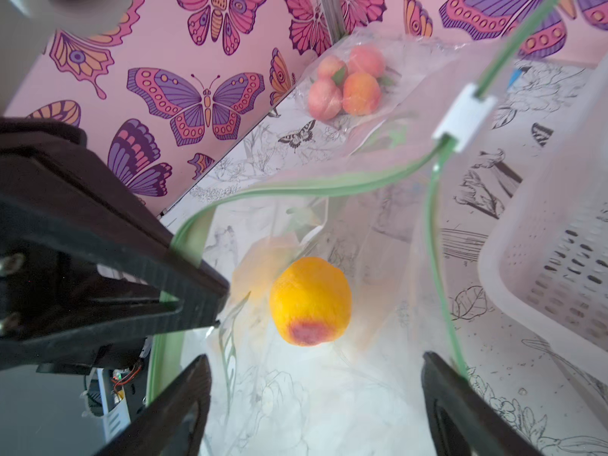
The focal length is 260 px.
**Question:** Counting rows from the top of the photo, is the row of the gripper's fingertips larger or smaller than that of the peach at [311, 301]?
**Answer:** The row number is larger for the gripper's fingertips.

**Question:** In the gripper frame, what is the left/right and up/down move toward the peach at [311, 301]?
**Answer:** To line the gripper up with the peach at [311, 301] in its own frame, it should move 0.005 metres to the left and 0.063 metres down.

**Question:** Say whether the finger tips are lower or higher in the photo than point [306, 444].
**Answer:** In the photo, the finger tips appear higher than point [306, 444].

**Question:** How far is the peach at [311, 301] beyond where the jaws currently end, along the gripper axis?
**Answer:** For the fingertips to be even with the peach at [311, 301], the arm must advance 0.103 metres.

